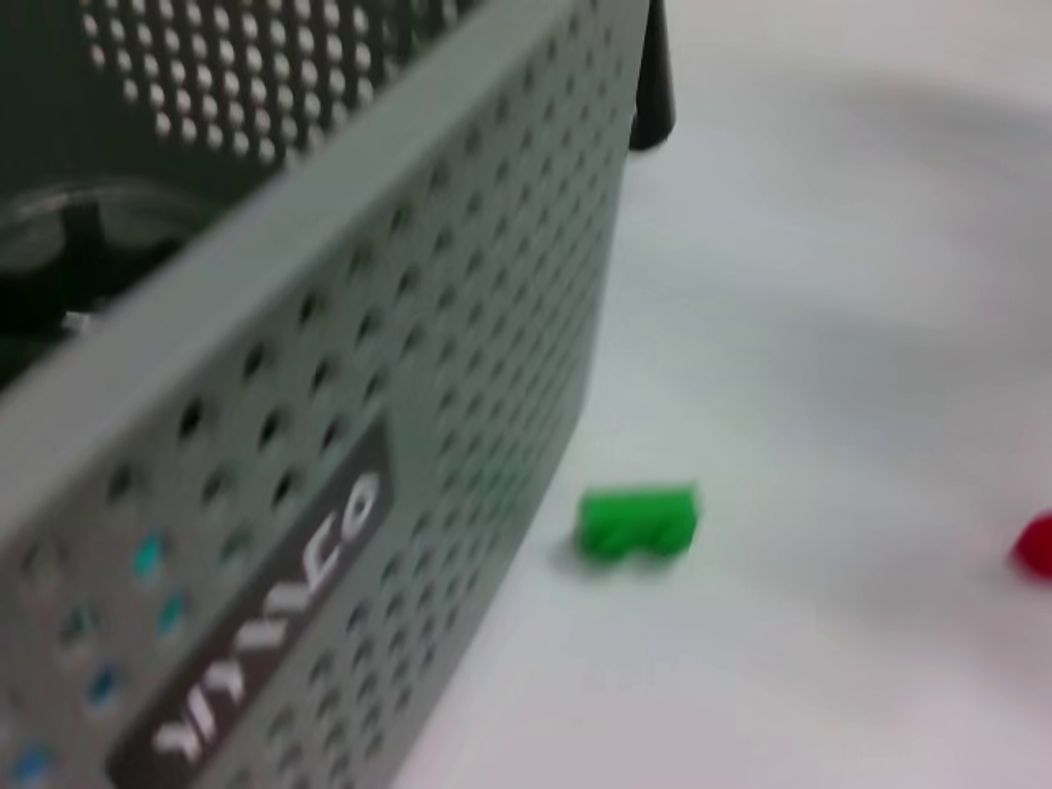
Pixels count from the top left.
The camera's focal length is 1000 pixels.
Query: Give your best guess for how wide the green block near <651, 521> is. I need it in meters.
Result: Approx. 0.017 meters.
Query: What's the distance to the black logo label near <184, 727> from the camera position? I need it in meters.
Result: Approx. 0.122 meters.
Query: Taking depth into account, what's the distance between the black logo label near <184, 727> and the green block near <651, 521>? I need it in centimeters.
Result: Approx. 16.0 centimeters.
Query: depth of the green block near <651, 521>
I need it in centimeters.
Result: Approx. 26.3 centimeters.
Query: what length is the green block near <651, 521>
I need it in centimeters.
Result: Approx. 3.1 centimeters.
